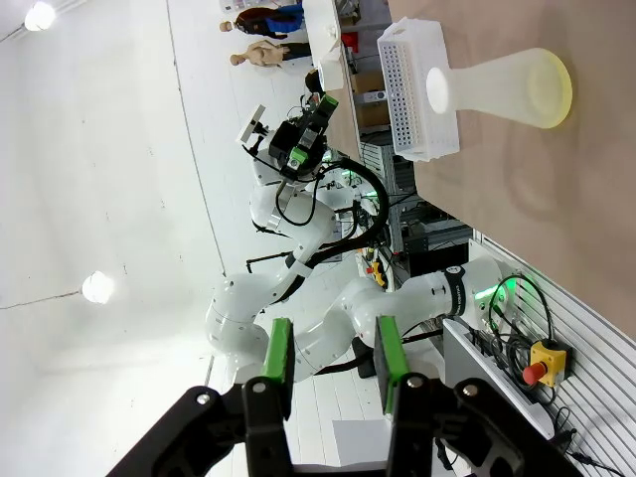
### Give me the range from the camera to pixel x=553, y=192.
about 41 cm

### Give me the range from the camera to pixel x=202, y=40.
about 367 cm

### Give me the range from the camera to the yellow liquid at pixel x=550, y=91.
about 35 cm

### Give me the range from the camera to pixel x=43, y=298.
about 378 cm

